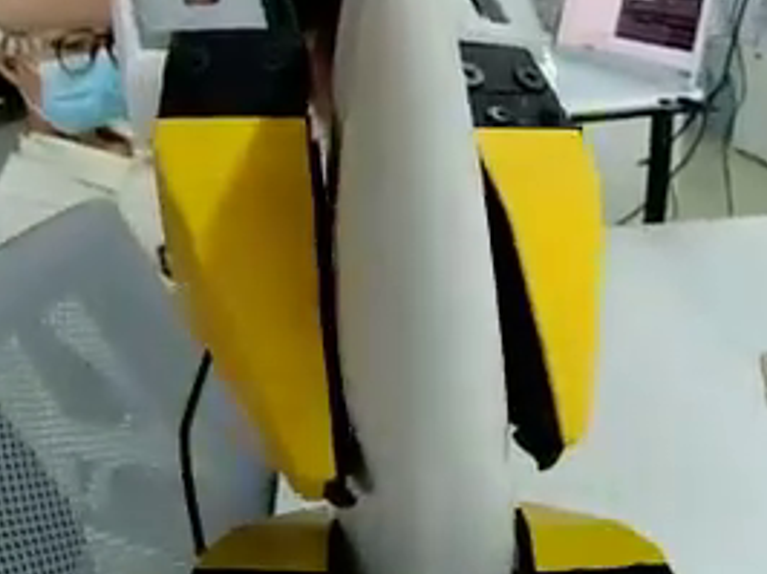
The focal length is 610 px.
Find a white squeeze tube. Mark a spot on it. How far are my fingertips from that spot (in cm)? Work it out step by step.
Where the fingertips would meet: at (485, 493), depth ~ 12.8 cm
White squeeze tube: at (428, 529), depth ~ 7.0 cm
Forward = object depth - fingertip depth = 7.0 - 12.8 = -5.8 cm
Right of the fingertips ~ -1.2 cm
Down from the fingertips ~ -2.0 cm
Total distance = sqrt(forward**2 + right**2 + down**2) = sqrt((-5.8)**2 + (-1.2)**2 + (-2.0)**2) = 6.3 cm
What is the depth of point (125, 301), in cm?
26.5
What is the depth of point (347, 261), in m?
0.071
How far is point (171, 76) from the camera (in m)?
0.090
